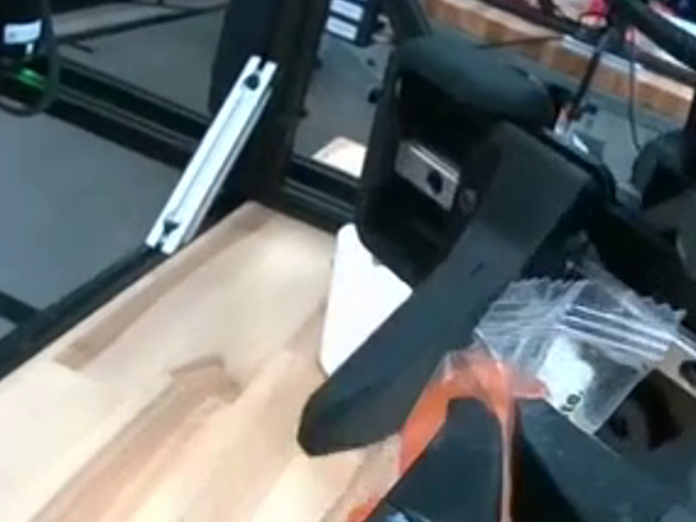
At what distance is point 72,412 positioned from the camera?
0.390m

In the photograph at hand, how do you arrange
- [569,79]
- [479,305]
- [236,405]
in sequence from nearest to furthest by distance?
[479,305]
[236,405]
[569,79]

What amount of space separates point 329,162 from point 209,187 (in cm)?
19.6

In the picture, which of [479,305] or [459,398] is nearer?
[459,398]

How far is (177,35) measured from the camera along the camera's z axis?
3489mm

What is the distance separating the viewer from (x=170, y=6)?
3.759m

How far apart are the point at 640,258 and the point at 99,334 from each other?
338mm

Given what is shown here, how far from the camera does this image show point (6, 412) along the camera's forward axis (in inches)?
14.95

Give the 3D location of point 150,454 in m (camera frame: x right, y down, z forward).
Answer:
(-0.090, 0.090, 0.378)

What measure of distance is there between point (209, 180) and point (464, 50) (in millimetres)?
372

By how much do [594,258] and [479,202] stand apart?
0.031 m

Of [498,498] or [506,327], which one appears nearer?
[498,498]

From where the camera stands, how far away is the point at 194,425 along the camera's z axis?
40.2cm

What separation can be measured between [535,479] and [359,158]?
2.212 feet

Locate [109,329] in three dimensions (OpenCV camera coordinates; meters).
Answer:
(-0.127, 0.038, 0.449)

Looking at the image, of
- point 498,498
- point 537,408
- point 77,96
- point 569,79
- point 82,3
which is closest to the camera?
point 498,498

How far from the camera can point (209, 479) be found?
1.227 feet

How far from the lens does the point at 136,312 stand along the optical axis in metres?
0.467

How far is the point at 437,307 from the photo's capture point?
5.72 inches

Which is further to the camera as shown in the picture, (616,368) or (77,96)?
(77,96)

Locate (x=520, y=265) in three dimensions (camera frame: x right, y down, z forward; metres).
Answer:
(0.034, 0.001, 0.153)

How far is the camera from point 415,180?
7.93 inches

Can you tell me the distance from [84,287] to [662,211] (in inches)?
14.88
